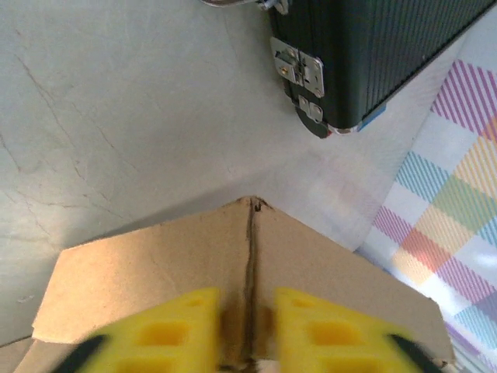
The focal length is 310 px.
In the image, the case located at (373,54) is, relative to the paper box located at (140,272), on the right.
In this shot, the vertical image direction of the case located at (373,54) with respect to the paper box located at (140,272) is up.
